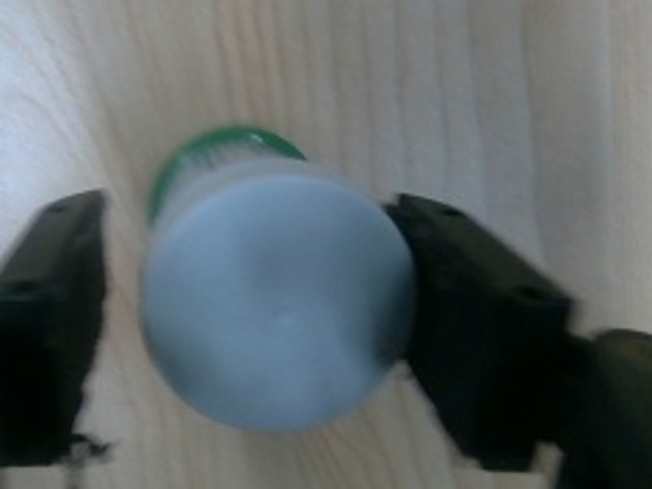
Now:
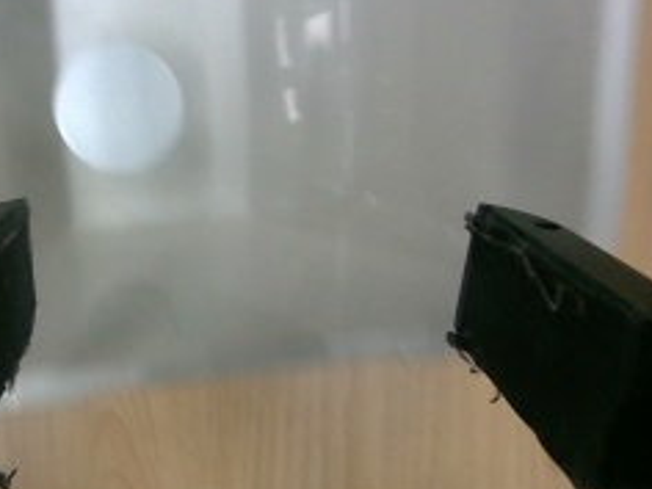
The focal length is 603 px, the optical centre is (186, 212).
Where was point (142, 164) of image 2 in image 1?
out of view
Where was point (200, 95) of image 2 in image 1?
out of view
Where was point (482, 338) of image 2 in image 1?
on the gripper
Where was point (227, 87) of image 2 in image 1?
out of view
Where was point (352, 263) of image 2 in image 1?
out of view
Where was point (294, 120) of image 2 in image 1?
out of view
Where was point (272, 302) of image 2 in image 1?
out of view
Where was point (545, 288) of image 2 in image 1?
on the gripper
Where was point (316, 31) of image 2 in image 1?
out of view
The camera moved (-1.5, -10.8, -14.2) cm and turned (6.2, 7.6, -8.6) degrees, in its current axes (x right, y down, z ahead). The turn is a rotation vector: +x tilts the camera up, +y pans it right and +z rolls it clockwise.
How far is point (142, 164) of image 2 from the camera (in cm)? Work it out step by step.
Match in image 1: out of view, so can't triangulate
Depth ~ 25.0 cm
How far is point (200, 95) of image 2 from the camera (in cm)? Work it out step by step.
Match in image 1: out of view, so can't triangulate
Depth ~ 24.8 cm
